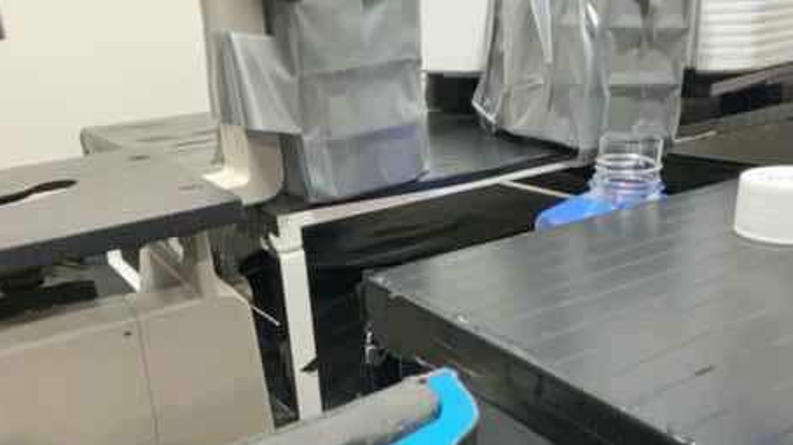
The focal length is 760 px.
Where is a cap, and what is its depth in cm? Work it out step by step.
Pixel: (788, 205)
Endpoints: (783, 245), (792, 166)
Span in the image = √((792 − 783)² + (245 − 166)²) = 80 px
Actual span ≈ 3.4 cm
Distance from the camera = focal length × actual span / span in the image = 760 × 3.4 / 80 = 32.3 cm
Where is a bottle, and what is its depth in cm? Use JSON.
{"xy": [626, 168], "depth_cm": 40.6}
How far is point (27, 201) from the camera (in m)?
0.386
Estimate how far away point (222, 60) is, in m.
0.409
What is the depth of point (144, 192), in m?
0.385
